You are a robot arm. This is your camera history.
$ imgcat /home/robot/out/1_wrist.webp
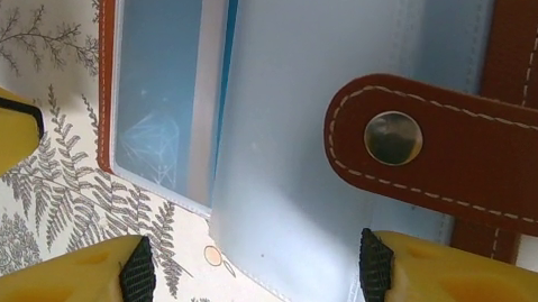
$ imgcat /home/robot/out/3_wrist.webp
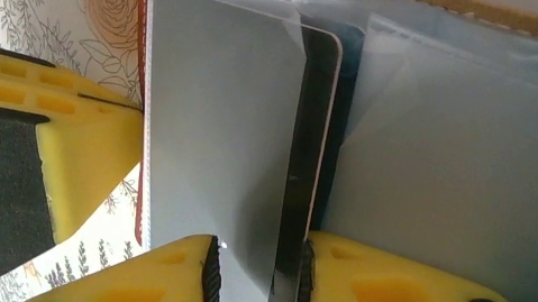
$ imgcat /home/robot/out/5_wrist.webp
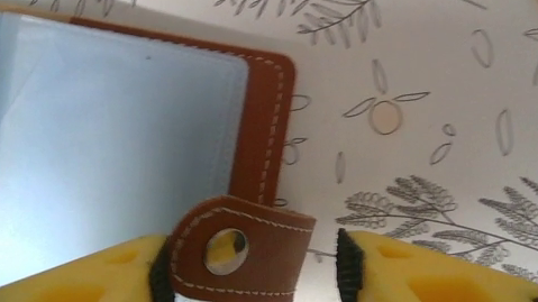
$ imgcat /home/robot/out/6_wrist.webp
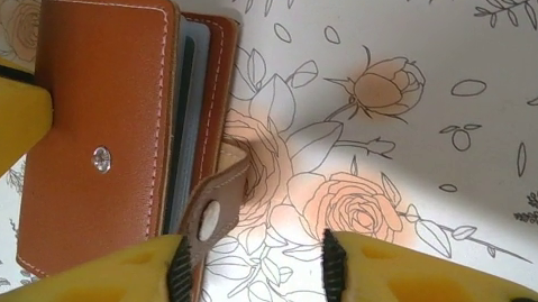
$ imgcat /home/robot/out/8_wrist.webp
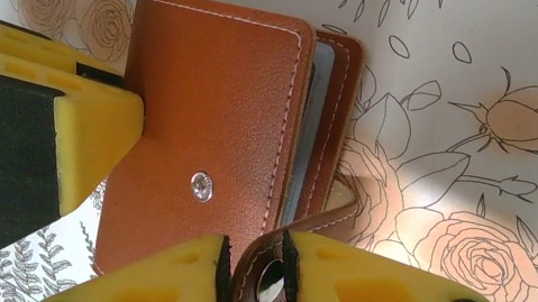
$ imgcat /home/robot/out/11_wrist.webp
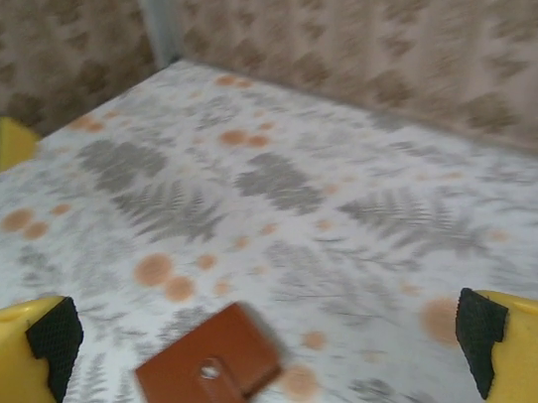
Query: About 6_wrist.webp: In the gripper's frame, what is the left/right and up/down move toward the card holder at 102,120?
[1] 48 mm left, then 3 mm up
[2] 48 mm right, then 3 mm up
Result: 1
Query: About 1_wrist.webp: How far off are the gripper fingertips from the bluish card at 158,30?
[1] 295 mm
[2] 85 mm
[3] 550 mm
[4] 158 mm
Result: 2
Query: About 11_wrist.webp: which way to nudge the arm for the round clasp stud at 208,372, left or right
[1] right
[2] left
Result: 2
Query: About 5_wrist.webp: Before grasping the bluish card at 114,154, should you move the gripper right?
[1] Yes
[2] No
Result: 2
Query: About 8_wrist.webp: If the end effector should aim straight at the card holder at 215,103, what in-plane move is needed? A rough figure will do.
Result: 11 mm left, then 15 mm up
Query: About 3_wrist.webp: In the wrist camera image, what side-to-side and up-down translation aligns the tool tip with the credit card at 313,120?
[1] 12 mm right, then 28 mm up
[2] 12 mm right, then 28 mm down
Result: 1
